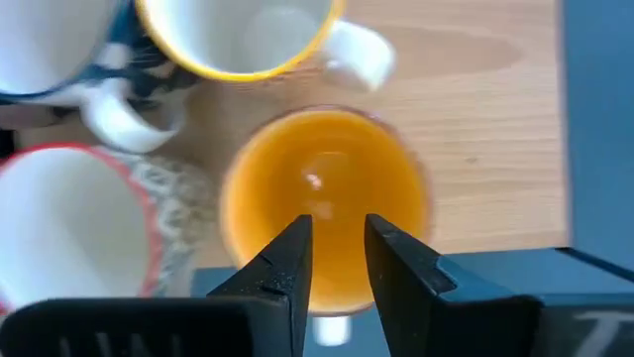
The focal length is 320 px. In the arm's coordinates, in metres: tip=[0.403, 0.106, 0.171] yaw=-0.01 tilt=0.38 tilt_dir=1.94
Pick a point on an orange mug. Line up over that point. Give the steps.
Orange mug: pixel (327, 198)
Going straight down, the gripper lands at: (356, 203)
Offset right in the picture ≈ -0.016 m
Offset up in the picture ≈ 0.007 m
Picture right, in the arm's axes = (cos(yaw), sin(yaw)) = (cos(-0.01), sin(-0.01)) = (1.000, -0.010)
Picture up, in the arm's axes = (-sin(yaw), cos(yaw)) = (0.010, 1.000)
Move = offset right × picture right + offset up × picture up = -0.016 × (1.000, -0.010) + 0.007 × (0.010, 1.000) = (-0.016, 0.007) m
Goal = tip + move = (0.403, 0.106) + (-0.016, 0.007) = (0.387, 0.113) m
Length of the move = √((-0.016)² + 0.007²) = 0.017 m
Lined up to begin with (within 0.02 m)? 0.017 < 0.02, so yes
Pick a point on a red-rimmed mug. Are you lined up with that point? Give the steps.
Red-rimmed mug: pixel (63, 223)
Going straight down, the gripper lands at: (356, 203)
Offset right in the picture ≈ -0.135 m
Offset up in the picture ≈ -0.003 m
Picture right, in the arm's axes = (cos(yaw), sin(yaw)) = (cos(-0.01), sin(-0.01)) = (1.000, -0.010)
Picture up, in the arm's axes = (-sin(yaw), cos(yaw)) = (0.010, 1.000)
Move = offset right × picture right + offset up × picture up = -0.135 × (1.000, -0.010) + (-0.003) × (0.010, 1.000) = (-0.135, -0.002) m
Goal = tip + move = (0.403, 0.106) + (-0.135, -0.002) = (0.268, 0.104) m
Length of the move = √((-0.135)² + (-0.002)²) = 0.135 m
Lined up (within 0.02 m)? 0.135 ≥ 0.02, so no
